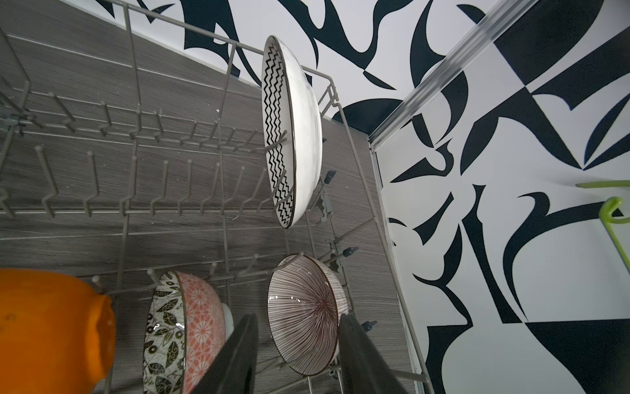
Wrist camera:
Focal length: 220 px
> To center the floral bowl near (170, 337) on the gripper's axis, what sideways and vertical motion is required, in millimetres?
You'd move 143 mm left and 142 mm down.
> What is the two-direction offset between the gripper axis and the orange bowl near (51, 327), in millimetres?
It's 154 mm left and 37 mm down in the gripper's frame.
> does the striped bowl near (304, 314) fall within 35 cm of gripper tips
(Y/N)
Y
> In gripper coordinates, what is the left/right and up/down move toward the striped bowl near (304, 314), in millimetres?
You'd move 1 mm left and 143 mm down.
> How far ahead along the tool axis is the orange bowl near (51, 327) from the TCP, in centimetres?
2 cm from the fingertips.
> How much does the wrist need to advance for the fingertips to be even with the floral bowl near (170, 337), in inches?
Looks like 3 in.
